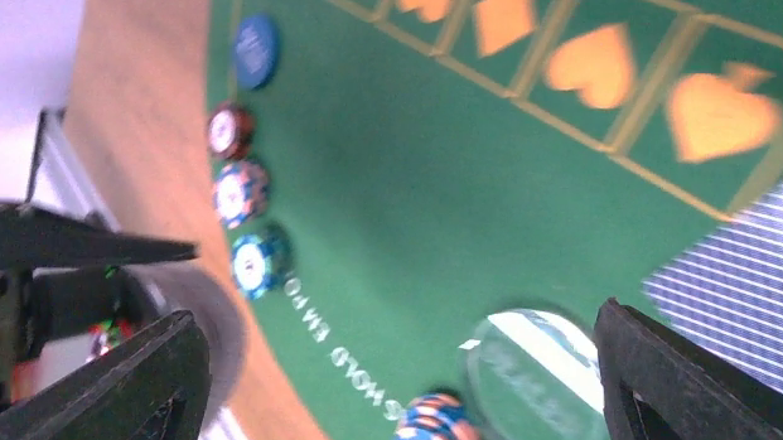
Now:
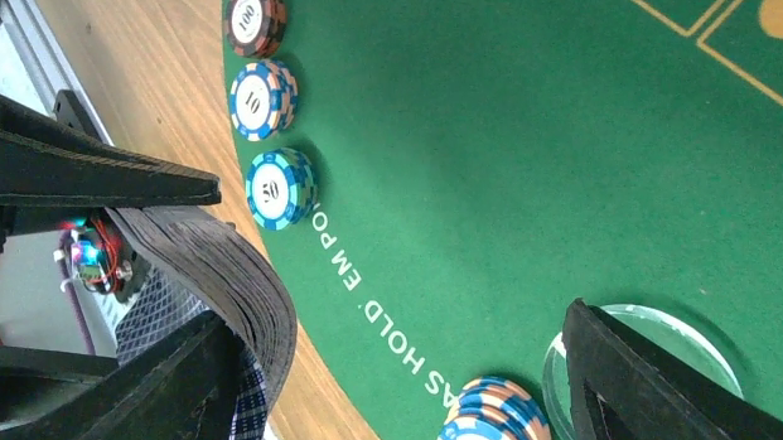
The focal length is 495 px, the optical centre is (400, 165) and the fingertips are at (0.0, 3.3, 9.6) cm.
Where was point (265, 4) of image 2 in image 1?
[235, 117]
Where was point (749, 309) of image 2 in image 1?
[590, 294]
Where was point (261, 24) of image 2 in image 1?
[233, 134]
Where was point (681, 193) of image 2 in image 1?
[531, 215]
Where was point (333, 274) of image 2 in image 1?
[305, 330]
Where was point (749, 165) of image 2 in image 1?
[567, 185]
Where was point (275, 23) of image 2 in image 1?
[244, 131]
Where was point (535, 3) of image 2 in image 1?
[415, 88]
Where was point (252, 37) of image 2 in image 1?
[227, 144]
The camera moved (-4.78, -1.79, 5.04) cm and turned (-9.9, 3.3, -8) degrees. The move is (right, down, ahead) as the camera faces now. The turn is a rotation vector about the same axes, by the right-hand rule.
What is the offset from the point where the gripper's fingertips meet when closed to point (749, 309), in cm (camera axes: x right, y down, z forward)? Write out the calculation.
In image 1: (590, 294)
Lens distortion: small
With the camera's turn undone = (590, 294) rotated by (9.9, -3.3, 8) degrees = (540, 226)
Shift in x = 540 - 749 = -209 px
Pixels from centre = 540 - 400 = 140 px
Depth = (focal length * move right - pixels from centre * move ahead) / shift = (495 * (-4.78) - 140 * 5.04) / (-209) = (-2366.1 - 705.6) / (-209) = -3071.7 / (-209) = 14.7 cm
Right of the camera = (x - centre x) * depth / focal length = (749 - 400) * 14.7 / 495 = 10.4 cm
Down from the camera = (y - centre y) * depth / focal length = (309 - 165) * 14.7 / 495 = 4.3 cm
Offset = (right, down, depth) - fingertips = (10.4, 4.3, 14.7) - (0.0, 3.3, 9.6) = (10.4, 1.0, 5.1) cm
Between the fingers? no
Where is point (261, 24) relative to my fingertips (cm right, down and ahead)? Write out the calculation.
In image 1: (233, 134)
Lens distortion: small
With the camera's turn undone = (233, 134) rotated by (9.9, -3.3, 8) degrees = (207, 18)
Shift in x = 207 - 261 = -54 px
Pixels from centre = 207 - 400 = -193 px
Depth = (focal length * move right - pixels from centre * move ahead) / shift = (495 * (-4.78) - (-193) * 5.04) / (-54) = (-2366.1 - (-972.72)) / (-54) = -1393.38 / (-54) = 25.8 cm
Right of the camera = (x - centre x) * depth / focal length = (261 - 400) * 25.8 / 495 = -7.2 cm
Down from the camera = (y - centre y) * depth / focal length = (24 - 165) * 25.8 / 495 = -7.3 cm
Offset = (right, down, depth) - fingertips = (-7.2, -7.3, 25.8) - (0.0, 3.3, 9.6) = (-7.2, -10.6, 16.2) cm
Between the fingers? no
